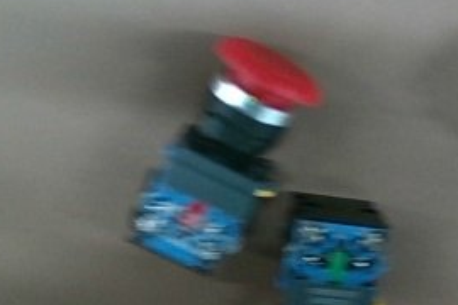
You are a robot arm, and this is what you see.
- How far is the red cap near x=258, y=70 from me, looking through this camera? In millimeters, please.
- 215 mm
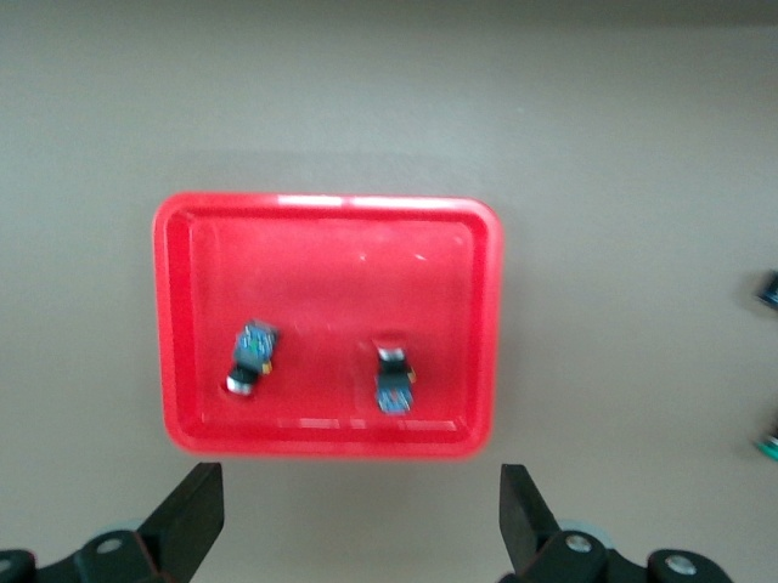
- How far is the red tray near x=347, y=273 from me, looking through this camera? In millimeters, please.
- 481 mm
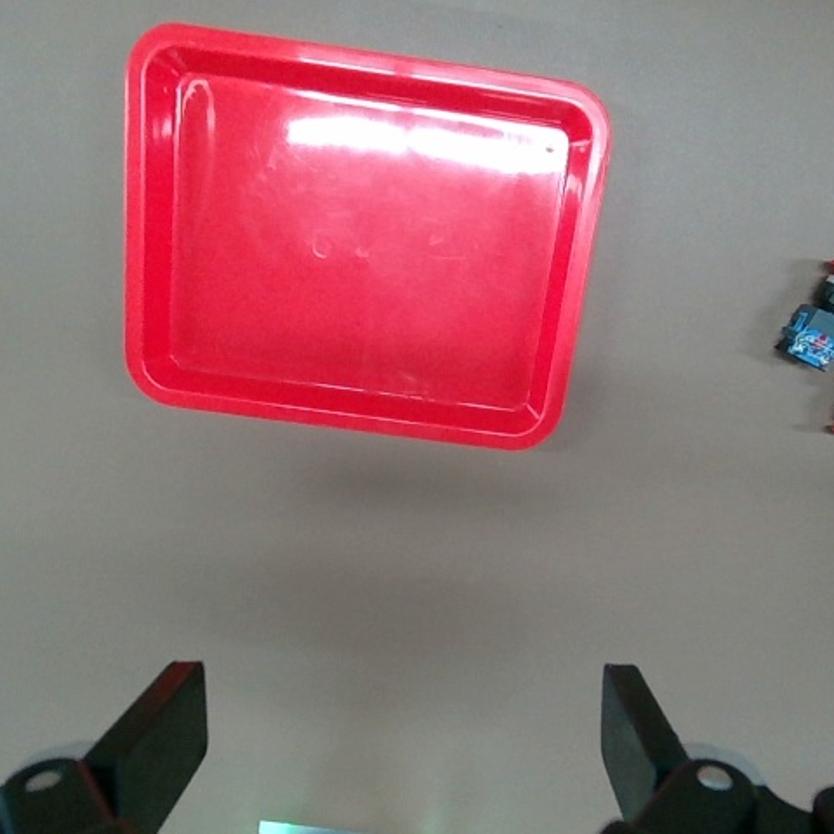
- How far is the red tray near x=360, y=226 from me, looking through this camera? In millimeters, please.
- 503 mm
